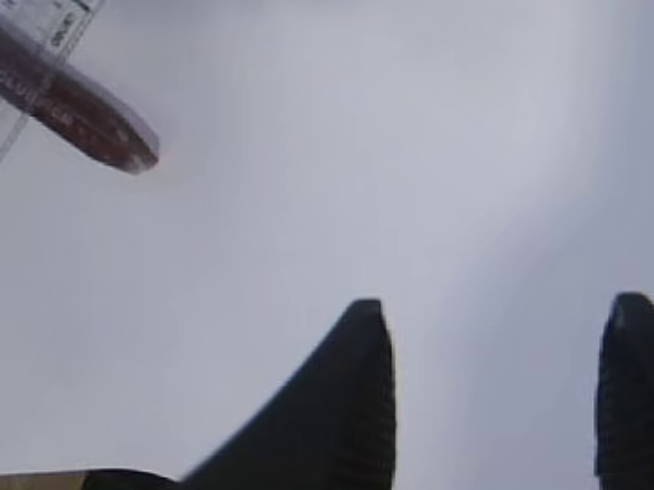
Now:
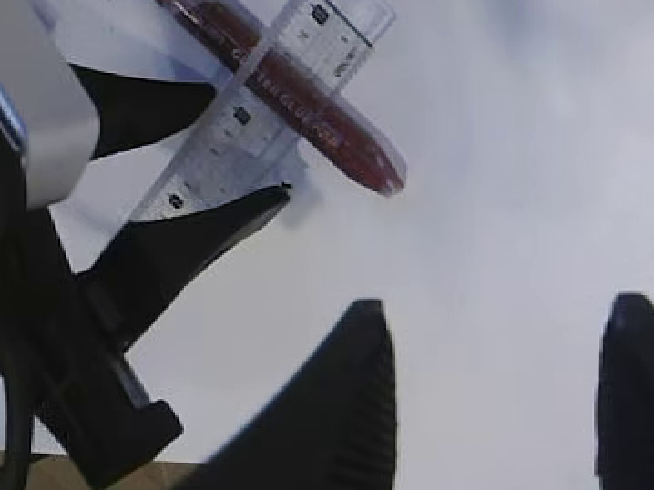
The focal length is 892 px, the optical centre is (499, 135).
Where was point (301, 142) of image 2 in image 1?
[29, 123]
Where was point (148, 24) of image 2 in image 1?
out of view
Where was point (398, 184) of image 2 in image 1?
[148, 160]
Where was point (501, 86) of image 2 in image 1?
[251, 45]
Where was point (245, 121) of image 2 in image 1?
out of view
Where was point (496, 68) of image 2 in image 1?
[242, 26]
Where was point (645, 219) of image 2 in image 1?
[418, 174]
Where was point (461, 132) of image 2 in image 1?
[213, 97]
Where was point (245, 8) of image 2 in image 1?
out of view
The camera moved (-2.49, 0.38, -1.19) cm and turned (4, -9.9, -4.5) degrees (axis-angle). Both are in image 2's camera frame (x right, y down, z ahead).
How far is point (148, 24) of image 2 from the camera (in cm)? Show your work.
Match in image 1: out of view, so can't triangulate
Estimated depth: about 31.3 cm
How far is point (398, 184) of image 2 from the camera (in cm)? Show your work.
Match in image 1: (148, 160)
Lens distortion: small
With the camera's turn undone = (148, 160) rotated by (-4, 9.9, 4.5) degrees = (312, 199)
Disparity in x = 312 - 398 = -86 px
Pixels from centre = 312 - 499 = -187 px
Depth = (focal length * move right - pixels from centre * move ahead) / disparity = (892 * (-2.49) - (-187) * (-1.19)) / (-86) = (-2221.08 - 222.53) / (-86) = -2443.61 / (-86) = 28.4 cm
